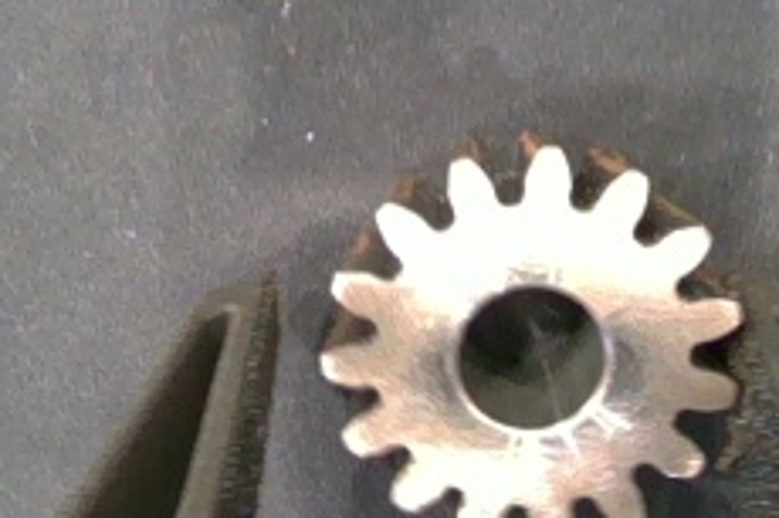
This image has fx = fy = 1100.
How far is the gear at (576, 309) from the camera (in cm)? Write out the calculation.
True size ≈ 3.7 cm
Edge pixels: (407, 449), (671, 232)
Apparent size = √((671 - 407)² + (449 - 232)²) = 342 px
Depth = focal length × true size / apparent size = 1100 × 3.7 / 342 = 11.9 cm
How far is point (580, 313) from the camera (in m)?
0.125
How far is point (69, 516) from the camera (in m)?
0.085
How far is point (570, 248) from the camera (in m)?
0.115
